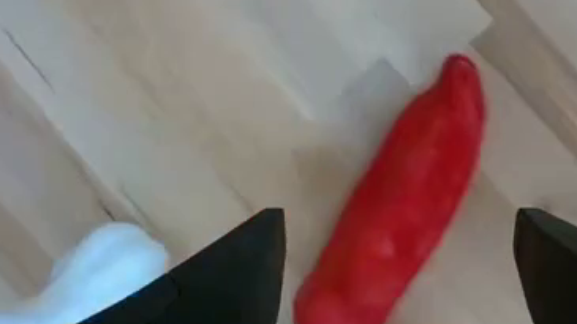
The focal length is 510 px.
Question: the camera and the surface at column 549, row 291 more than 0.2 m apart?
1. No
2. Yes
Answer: 1. No

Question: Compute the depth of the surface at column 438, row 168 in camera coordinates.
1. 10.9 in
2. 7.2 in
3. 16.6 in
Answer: 2. 7.2 in

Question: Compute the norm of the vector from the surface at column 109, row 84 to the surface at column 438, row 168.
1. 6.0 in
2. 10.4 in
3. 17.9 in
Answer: 1. 6.0 in

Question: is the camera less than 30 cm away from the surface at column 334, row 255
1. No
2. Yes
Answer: 2. Yes

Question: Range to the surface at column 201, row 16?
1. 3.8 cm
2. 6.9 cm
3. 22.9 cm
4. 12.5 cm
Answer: 3. 22.9 cm

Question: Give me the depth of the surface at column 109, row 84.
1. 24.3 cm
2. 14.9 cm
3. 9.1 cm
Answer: 1. 24.3 cm

